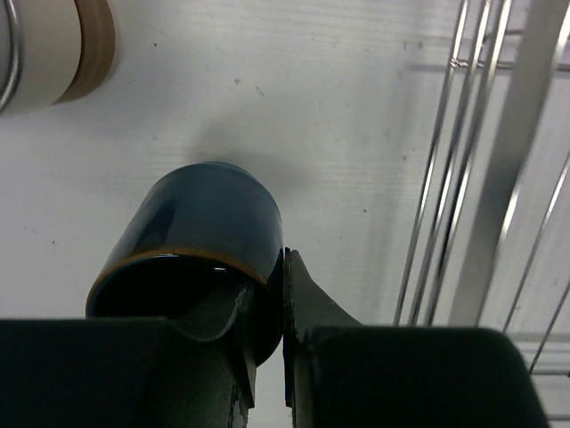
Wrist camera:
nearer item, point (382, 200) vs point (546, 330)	Point (382, 200).
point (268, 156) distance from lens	0.20m.
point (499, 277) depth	0.23m.
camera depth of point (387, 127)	0.19m.
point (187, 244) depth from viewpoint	0.11m.
